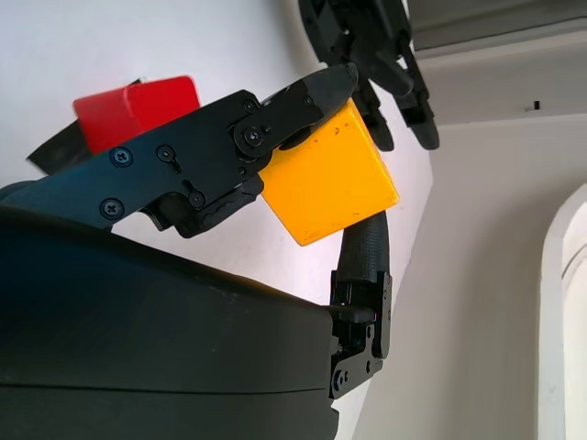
Prompt: what depth is the point at (18, 101) at
Measure in mm. Tell me briefly.
Response: 174 millimeters or so.

Prompt: The point at (466, 229) from the point at (24, 132), distance? Measure in mm. Tell me briefly.
Response: They're about 956 millimeters apart.

Prompt: Identify the one closer to the camera: the point at (506, 113) or the point at (258, 32). Tell me briefly.
Response: Should be the point at (258, 32).

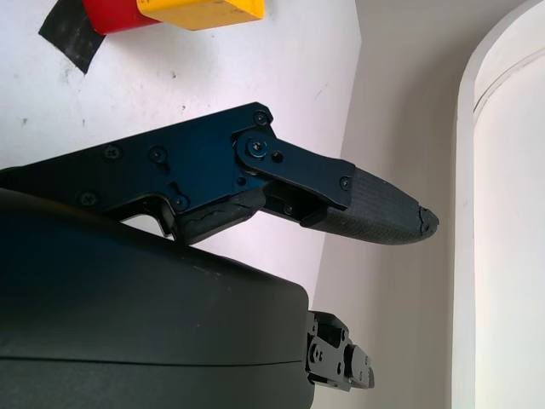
Prompt: what depth is the point at (503, 365) at
Measure in mm. Tell me briefly.
Response: 585 millimeters or so.

Prompt: The point at (433, 262) from the point at (206, 36), distance? Measure in mm. Tell me briefly.
Response: They're about 626 millimeters apart.

Prompt: Identify the one closer to the camera: the point at (502, 106) or the point at (383, 46). Tell me briefly.
Response: Should be the point at (502, 106).

